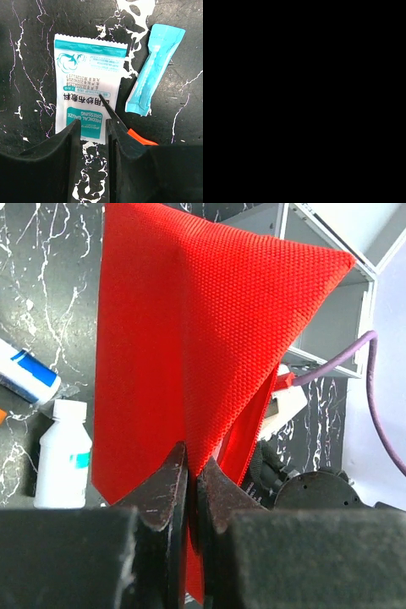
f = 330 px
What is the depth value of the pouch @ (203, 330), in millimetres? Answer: 108
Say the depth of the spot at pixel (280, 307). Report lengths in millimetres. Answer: 98
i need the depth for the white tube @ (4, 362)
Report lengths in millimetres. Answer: 260
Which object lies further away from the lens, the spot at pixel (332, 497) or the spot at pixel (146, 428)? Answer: spot at pixel (332, 497)
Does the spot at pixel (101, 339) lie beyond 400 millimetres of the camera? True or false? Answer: false
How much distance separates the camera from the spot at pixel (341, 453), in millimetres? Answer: 766
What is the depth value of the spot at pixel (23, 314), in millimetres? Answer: 292
